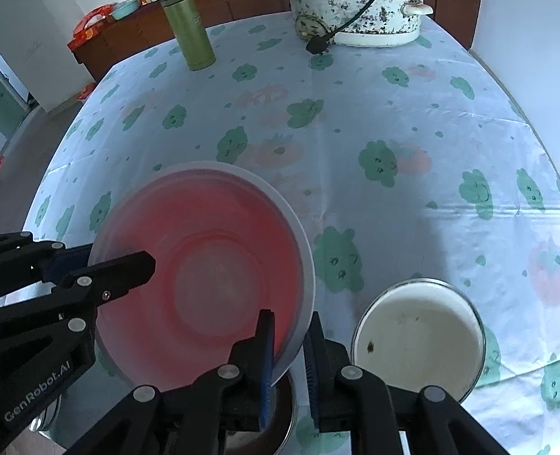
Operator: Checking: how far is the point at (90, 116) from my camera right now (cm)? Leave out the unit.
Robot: 51.4
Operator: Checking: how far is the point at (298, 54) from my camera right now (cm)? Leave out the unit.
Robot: 43.7
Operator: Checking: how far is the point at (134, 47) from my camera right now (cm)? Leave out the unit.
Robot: 184.3
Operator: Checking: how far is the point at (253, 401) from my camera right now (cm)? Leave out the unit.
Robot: 6.8
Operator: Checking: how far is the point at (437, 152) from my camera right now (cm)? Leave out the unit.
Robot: 28.7
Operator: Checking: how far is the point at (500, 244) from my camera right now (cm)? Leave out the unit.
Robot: 22.2
